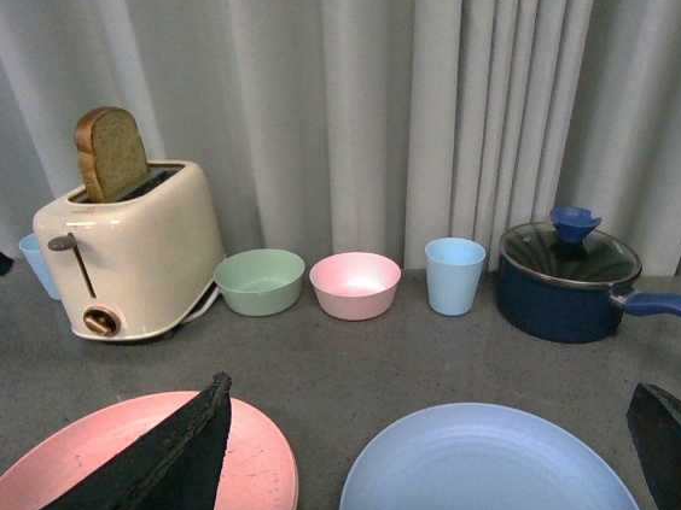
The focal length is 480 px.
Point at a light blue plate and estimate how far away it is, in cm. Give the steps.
Pixel: (465, 487)
Edge pixels: (344, 487), (626, 487)
Size in pixels = 626 - 344 = 282 px
True size ≈ 21.9 cm
Distance from the camera = focal length × true size / size in pixels = 480 × 21.9 / 282 = 37.3 cm
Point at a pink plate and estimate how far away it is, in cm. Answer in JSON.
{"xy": [256, 503], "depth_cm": 37.4}
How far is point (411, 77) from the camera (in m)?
0.618
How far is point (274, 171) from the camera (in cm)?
65.9
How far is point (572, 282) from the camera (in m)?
0.530
